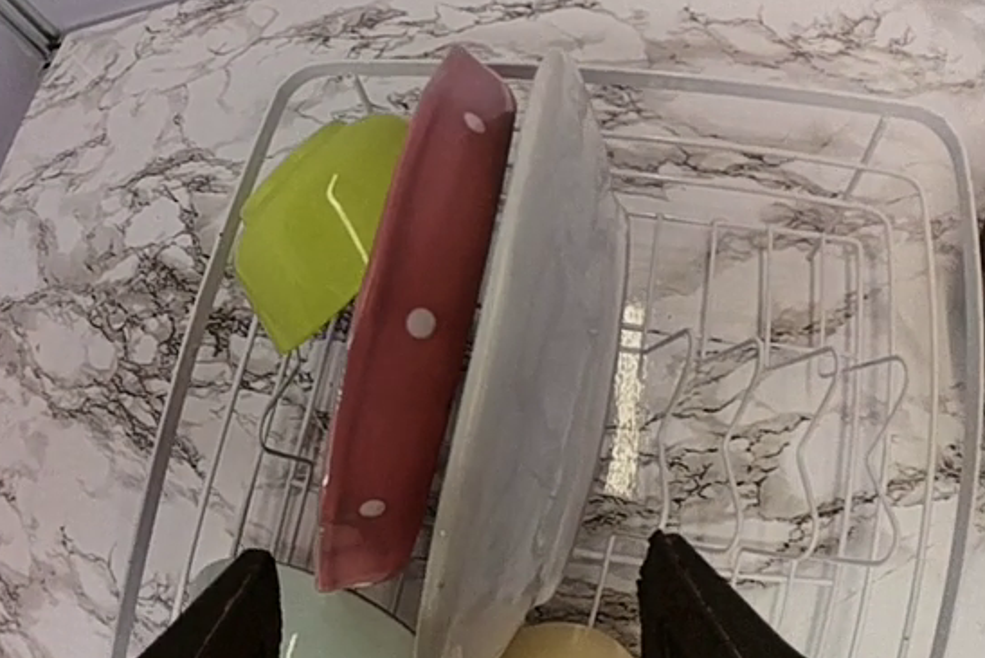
**Question:** Lateral offset direction of the rack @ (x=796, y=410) relative to the TCP: left or right?
**Answer:** Pretty sure it's right.

**Question:** What forward distance along the gripper's axis separates the fingertips from the rack?
**Answer:** 0.151 m along the approach axis.

